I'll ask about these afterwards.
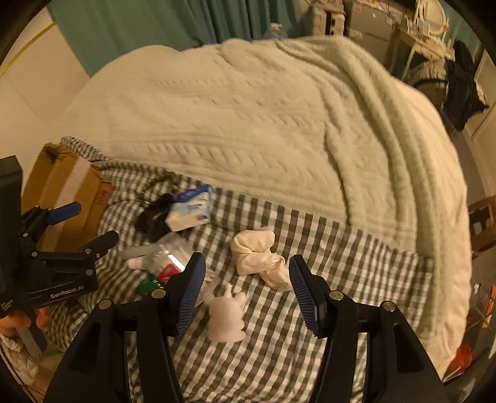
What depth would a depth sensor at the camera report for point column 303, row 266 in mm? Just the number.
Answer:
102
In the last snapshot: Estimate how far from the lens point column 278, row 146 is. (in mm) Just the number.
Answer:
266
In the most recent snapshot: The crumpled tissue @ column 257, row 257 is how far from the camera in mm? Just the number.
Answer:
225
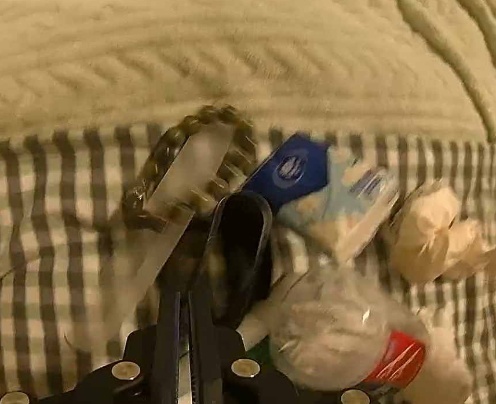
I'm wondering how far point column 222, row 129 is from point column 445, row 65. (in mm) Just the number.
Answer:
200
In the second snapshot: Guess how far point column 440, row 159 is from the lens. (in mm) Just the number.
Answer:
224
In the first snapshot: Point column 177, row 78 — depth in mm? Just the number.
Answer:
354
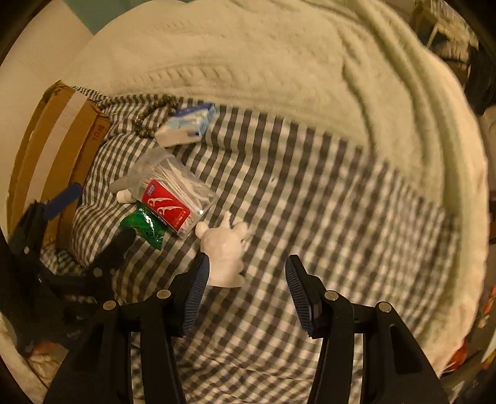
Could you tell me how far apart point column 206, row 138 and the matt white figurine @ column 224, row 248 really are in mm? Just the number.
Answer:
133
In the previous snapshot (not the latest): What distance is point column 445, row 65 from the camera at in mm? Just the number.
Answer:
243
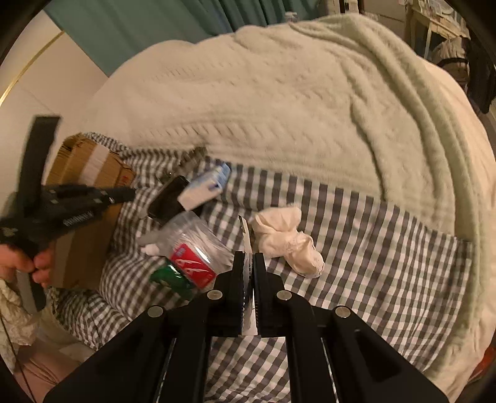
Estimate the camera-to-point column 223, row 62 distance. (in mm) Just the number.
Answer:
323
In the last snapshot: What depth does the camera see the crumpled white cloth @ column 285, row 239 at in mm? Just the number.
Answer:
186
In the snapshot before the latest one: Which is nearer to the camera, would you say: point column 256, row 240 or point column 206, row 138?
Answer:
point column 256, row 240
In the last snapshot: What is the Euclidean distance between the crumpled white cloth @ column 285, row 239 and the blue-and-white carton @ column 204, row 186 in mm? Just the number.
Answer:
97
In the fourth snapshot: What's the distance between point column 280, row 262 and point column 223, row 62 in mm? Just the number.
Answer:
408
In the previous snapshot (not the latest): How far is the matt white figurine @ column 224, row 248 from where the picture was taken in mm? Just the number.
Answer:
174
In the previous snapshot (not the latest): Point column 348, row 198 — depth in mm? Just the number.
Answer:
171
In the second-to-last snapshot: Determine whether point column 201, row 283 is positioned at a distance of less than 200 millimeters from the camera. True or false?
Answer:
true
